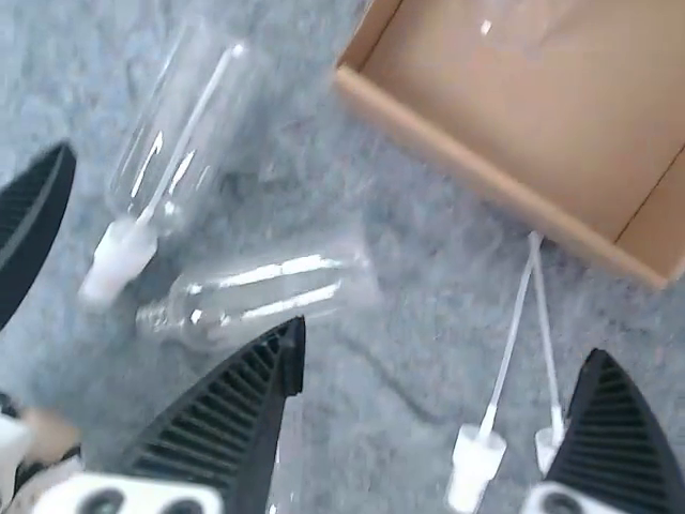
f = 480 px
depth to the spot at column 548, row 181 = 23.6 centimetres
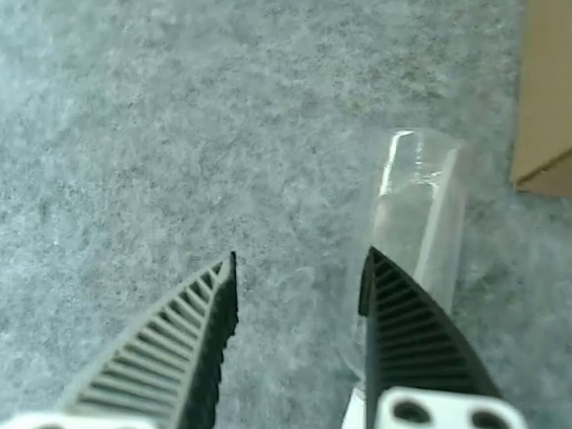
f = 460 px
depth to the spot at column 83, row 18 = 22.7 centimetres
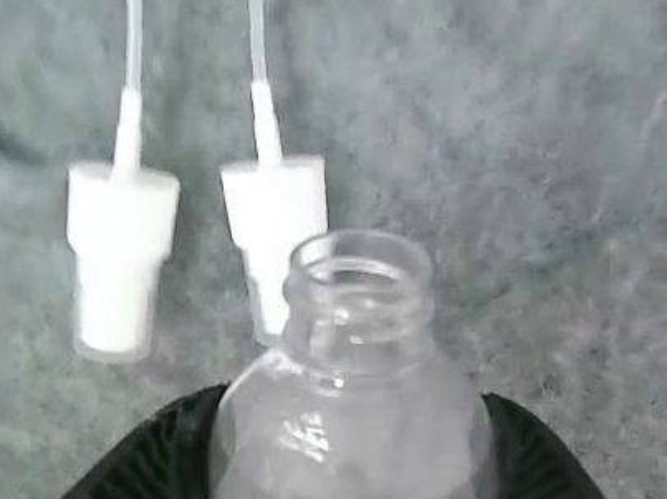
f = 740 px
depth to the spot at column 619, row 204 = 19.1 centimetres
